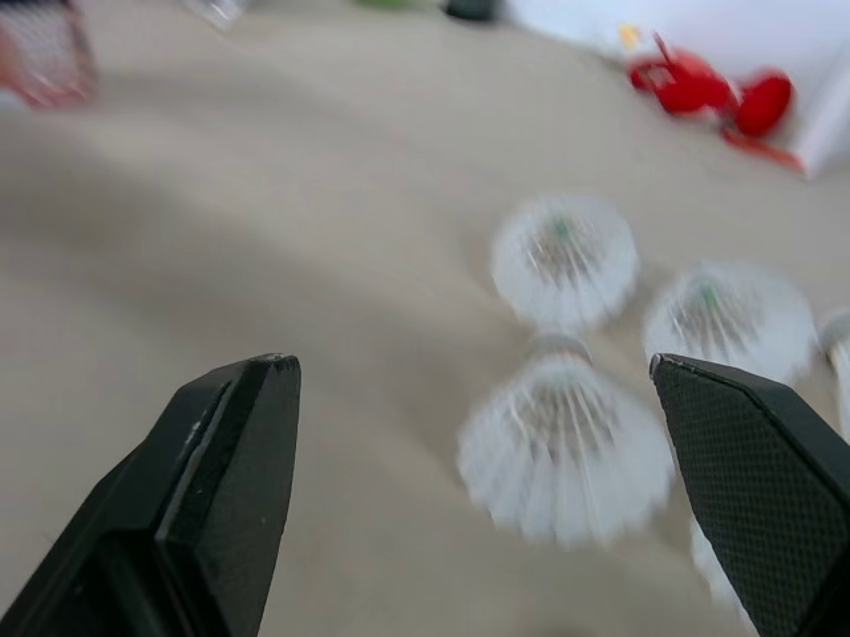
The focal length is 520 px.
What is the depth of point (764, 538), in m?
0.069
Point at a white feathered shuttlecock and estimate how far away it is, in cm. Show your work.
Pixel: (565, 458)
Endpoints: (497, 392), (634, 529)
Apparent size = sqrt((634 - 497)^2 + (529 - 392)^2) = 194 px
Actual size ≈ 6.7 cm
Depth = focal length * actual size / apparent size = 520 * 6.7 / 194 = 18.0 cm
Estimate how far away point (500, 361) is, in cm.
21.6
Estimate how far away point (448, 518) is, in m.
0.162
